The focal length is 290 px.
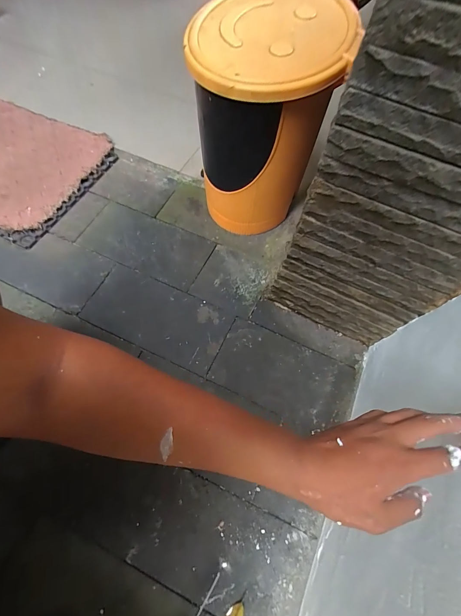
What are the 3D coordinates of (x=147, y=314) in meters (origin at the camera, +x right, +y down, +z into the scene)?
(-0.178, 0.016, 0.614)

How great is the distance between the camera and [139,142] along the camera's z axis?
115.6 centimetres

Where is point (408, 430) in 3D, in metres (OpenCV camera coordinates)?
(0.158, 0.109, 0.250)

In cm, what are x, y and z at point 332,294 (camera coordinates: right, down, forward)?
(18.4, -2.2, 52.6)

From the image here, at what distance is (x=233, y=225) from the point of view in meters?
0.699

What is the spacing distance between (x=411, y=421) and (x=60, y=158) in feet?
3.104

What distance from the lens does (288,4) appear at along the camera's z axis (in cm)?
50.9

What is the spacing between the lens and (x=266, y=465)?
0.245 metres

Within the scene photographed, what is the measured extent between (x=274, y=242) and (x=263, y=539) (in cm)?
60.0

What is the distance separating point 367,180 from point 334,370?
36.5 cm

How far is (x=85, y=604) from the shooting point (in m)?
0.394

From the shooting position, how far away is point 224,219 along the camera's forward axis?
697mm

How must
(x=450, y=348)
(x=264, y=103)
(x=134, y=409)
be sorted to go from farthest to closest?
(x=264, y=103), (x=450, y=348), (x=134, y=409)

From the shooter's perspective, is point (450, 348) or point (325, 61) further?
point (325, 61)

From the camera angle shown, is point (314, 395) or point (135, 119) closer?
point (314, 395)

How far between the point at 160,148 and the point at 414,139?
1112 mm

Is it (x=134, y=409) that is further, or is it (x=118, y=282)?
(x=118, y=282)

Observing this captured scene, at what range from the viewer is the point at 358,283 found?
1.546 ft

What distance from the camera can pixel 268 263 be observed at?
69.2 cm

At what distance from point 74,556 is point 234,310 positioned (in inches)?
19.85

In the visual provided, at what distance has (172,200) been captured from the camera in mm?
760

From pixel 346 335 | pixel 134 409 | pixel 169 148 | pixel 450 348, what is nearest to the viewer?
pixel 134 409

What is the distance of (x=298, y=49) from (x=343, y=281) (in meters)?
0.346
